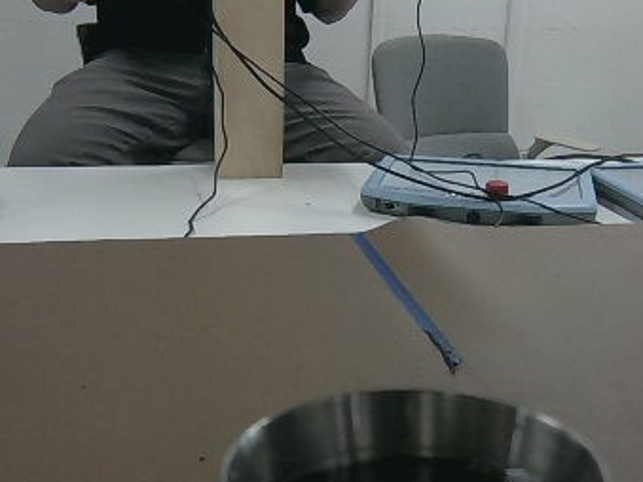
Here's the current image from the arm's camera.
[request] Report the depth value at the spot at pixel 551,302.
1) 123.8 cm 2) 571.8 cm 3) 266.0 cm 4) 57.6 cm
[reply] 4
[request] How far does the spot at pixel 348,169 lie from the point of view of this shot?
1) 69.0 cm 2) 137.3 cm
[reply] 2
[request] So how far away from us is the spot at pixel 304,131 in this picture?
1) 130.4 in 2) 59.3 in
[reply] 2
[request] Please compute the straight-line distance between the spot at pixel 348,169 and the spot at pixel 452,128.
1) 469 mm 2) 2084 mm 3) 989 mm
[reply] 3
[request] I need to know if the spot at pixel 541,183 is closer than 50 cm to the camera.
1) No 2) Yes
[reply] 1
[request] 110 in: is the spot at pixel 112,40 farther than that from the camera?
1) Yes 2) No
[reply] 2
